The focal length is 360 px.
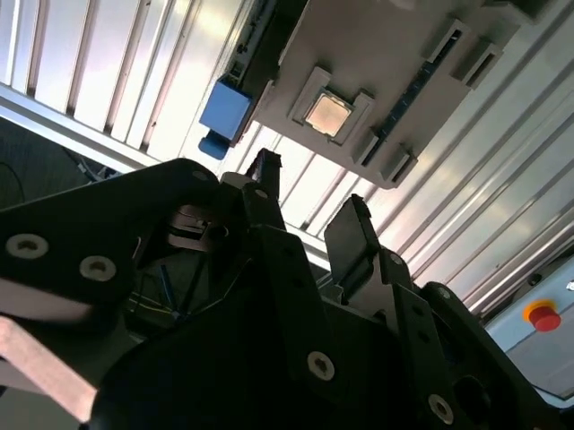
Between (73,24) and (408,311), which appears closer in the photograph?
(408,311)

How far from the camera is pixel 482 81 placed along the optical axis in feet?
1.074

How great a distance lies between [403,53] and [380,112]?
0.054 m

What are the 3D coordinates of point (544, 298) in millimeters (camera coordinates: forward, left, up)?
(408, -301, -101)

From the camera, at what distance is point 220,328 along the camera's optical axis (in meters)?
0.073

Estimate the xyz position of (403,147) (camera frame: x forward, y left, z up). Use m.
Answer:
(0.351, -0.116, 0.064)

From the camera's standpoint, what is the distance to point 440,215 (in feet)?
1.327

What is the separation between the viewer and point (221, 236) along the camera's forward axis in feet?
0.364

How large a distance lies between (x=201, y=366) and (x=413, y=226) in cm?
38.8

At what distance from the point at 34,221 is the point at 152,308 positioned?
1.681 metres

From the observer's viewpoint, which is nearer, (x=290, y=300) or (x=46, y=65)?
(x=290, y=300)

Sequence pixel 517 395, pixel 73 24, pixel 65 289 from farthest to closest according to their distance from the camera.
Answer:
pixel 73 24 > pixel 517 395 > pixel 65 289

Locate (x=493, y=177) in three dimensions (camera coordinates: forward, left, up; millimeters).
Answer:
(377, -223, 37)

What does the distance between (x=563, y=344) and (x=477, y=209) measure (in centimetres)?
23.1

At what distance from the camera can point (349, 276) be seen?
0.425 feet

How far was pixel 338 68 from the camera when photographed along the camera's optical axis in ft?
1.050

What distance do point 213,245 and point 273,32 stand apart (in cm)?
12.2

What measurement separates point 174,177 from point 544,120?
1.252 feet

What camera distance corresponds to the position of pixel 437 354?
0.277 feet

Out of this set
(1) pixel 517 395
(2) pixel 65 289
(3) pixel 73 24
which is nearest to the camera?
(2) pixel 65 289

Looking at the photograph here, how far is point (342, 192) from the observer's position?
0.396 m

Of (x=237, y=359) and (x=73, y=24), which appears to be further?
(x=73, y=24)

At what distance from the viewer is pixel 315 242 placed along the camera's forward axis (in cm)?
43.4
